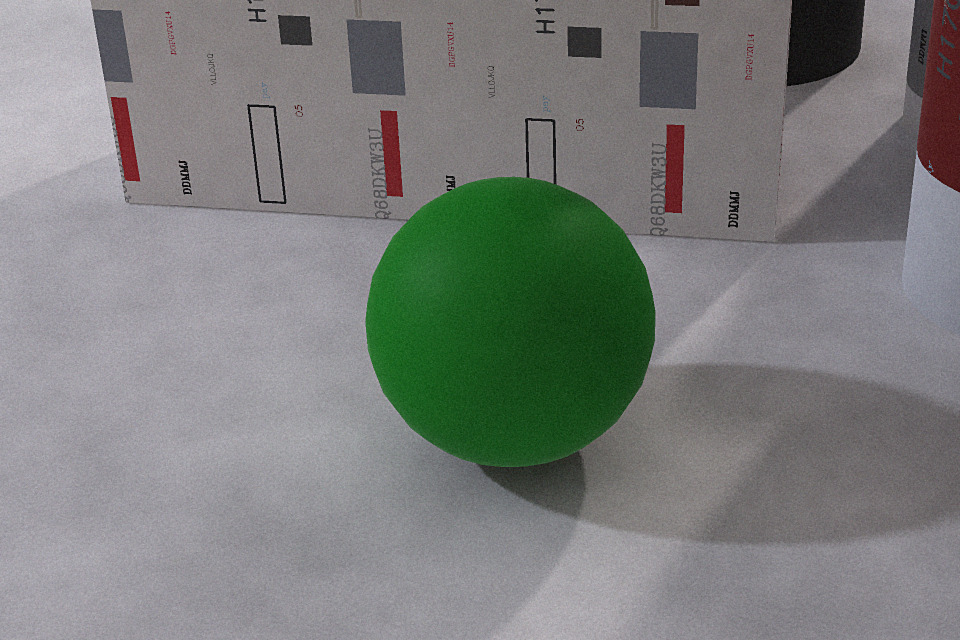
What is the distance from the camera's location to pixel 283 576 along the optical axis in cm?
36.2

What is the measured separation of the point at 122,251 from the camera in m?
0.48

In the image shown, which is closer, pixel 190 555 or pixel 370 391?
pixel 190 555

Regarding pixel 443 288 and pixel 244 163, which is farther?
pixel 244 163

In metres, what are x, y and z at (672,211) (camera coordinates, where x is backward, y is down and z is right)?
(-0.475, -0.031, 0.055)

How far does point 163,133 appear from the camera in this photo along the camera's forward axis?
493 mm

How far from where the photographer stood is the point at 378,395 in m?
0.42

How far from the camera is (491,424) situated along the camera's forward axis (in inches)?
14.12

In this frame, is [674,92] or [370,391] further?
[674,92]

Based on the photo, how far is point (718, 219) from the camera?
474 mm

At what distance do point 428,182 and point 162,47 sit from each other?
0.281 feet

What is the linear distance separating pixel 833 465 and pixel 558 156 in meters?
0.13

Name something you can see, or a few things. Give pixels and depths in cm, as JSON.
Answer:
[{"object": "ball", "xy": [510, 322], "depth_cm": 35.0}]

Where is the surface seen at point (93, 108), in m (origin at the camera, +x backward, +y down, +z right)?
(-0.569, -0.072, -0.132)

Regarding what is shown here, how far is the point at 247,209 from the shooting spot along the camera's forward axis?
0.50 meters

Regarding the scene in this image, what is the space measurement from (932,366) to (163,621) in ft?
0.66

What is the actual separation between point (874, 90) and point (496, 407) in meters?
0.26

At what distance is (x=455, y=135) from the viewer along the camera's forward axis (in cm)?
47.5
